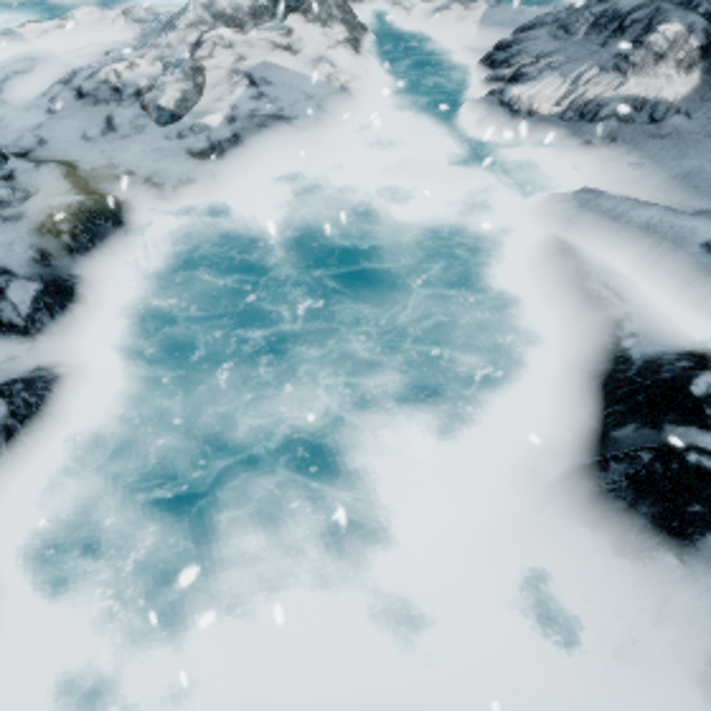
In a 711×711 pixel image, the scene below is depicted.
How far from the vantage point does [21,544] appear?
14.9 ft

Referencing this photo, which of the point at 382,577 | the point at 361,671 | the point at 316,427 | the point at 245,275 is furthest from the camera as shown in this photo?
the point at 245,275

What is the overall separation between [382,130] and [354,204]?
52.8 inches

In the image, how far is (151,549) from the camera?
15.2 feet

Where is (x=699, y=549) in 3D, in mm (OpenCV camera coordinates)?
(1600, 930, 4287)

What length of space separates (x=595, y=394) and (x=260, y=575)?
2265 millimetres

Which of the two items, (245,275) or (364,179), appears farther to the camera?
(364,179)

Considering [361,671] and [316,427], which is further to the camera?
[316,427]

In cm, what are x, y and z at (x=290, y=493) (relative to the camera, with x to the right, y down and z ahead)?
(-42, 83, 494)

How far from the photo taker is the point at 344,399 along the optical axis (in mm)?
5533

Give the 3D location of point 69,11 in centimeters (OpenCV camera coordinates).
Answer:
(-450, -540, 1205)

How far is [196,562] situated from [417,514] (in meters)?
1.29

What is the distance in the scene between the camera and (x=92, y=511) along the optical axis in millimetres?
4816

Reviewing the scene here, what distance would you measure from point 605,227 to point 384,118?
113 inches

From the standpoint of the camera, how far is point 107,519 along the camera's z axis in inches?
188

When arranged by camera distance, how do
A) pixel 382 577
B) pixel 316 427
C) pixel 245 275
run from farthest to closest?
pixel 245 275
pixel 316 427
pixel 382 577

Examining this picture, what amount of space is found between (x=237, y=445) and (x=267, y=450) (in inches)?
8.4

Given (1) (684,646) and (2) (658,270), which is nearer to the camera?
(1) (684,646)

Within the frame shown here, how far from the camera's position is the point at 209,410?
5.51 metres

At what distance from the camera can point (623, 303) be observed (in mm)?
5878

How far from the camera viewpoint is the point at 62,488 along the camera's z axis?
4892mm

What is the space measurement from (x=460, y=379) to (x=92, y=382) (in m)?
2.53

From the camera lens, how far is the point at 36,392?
507cm
